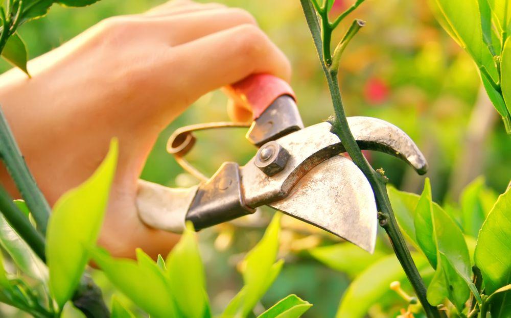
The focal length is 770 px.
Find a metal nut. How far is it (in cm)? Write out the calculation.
Location: (271, 158)
Opposite edges: (260, 169), (282, 147)
Size in the image = √((282 − 260)² + (169 − 147)²) = 31 px
Actual size ≈ 1.5 cm
Depth = focal length × actual size ÷ size in the image = 770 × 1.5 ÷ 31 = 37.3 cm
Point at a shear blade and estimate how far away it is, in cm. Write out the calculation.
Location: (335, 201)
Opposite edges: (299, 181), (376, 225)
Size in the image = √((376 − 299)² + (225 − 181)²) = 89 px
Actual size ≈ 4.0 cm
Depth = focal length × actual size ÷ size in the image = 770 × 4.0 ÷ 89 = 34.6 cm
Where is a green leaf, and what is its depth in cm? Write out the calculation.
Location: (76, 227)
Opposite edges: (53, 296), (113, 139)
Size in the image = √((113 − 53)² + (296 − 139)²) = 168 px
Actual size ≈ 5.9 cm
Depth = focal length × actual size ÷ size in the image = 770 × 5.9 ÷ 168 = 27.0 cm
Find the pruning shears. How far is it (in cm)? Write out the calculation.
Location: (281, 170)
Opposite edges: (138, 184), (422, 157)
Size in the image = √((422 − 138)² + (184 − 157)²) = 285 px
Actual size ≈ 14.2 cm
Depth = focal length × actual size ÷ size in the image = 770 × 14.2 ÷ 285 = 38.4 cm
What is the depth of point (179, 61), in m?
0.439
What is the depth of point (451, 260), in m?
0.329
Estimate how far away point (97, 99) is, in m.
0.430
